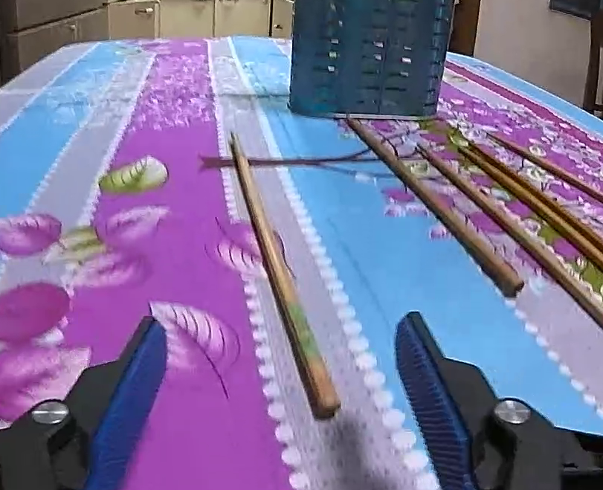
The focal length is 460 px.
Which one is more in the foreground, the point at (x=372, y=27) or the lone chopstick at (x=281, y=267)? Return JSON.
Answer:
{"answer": "lone chopstick at (x=281, y=267)"}
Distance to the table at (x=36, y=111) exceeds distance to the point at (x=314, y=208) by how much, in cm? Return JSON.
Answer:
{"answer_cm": 11.3}
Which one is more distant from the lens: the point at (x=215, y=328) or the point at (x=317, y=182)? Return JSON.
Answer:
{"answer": "point at (x=317, y=182)"}
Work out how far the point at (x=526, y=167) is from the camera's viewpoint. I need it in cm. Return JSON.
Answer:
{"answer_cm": 33.5}
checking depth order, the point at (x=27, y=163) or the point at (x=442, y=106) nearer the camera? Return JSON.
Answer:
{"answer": "point at (x=27, y=163)"}
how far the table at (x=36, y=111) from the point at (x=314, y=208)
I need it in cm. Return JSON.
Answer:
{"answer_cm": 29.8}
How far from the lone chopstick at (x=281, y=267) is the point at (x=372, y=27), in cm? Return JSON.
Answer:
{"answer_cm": 24.9}
